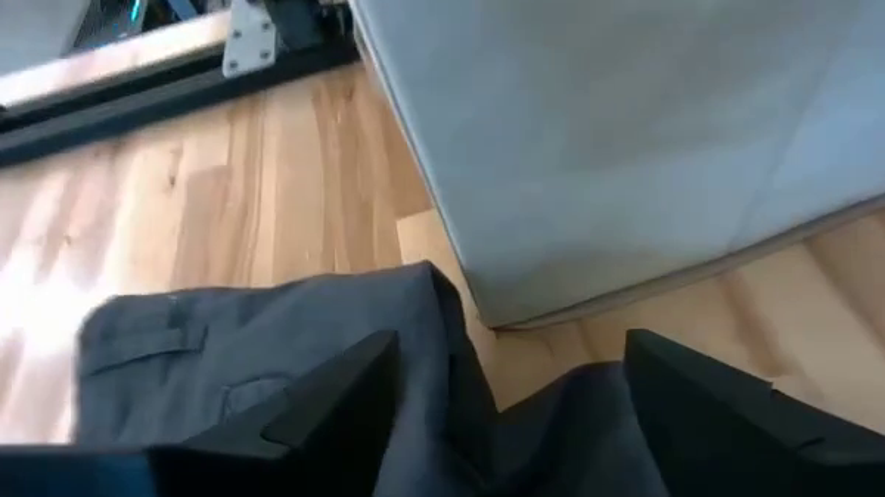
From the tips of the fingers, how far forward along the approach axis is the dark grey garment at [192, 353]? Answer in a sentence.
Projected onto the approach axis, the distance from the fingertips to the dark grey garment at [192, 353] comes to 4.1 in.
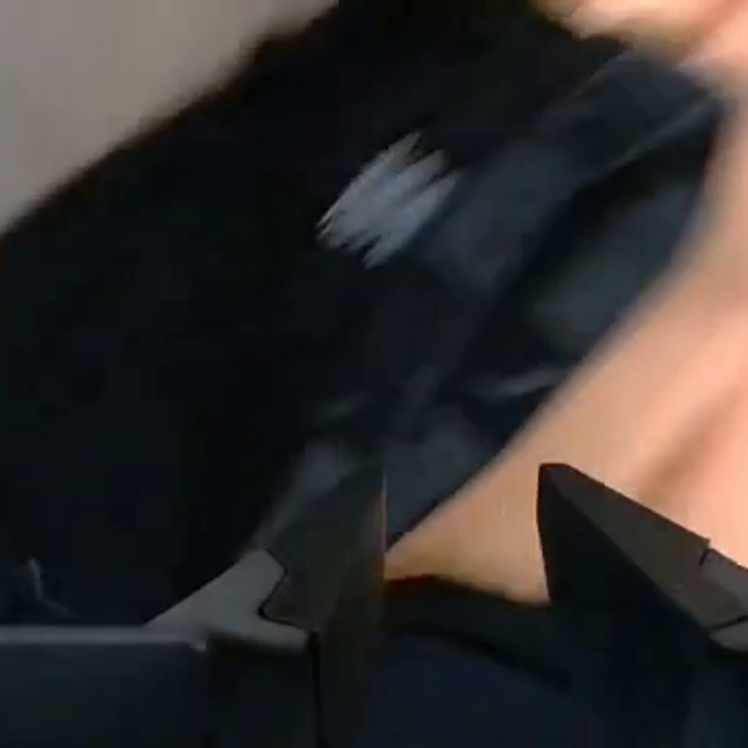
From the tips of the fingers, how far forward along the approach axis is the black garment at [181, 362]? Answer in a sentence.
Projected onto the approach axis, the distance from the fingertips to the black garment at [181, 362] comes to 4.6 in.
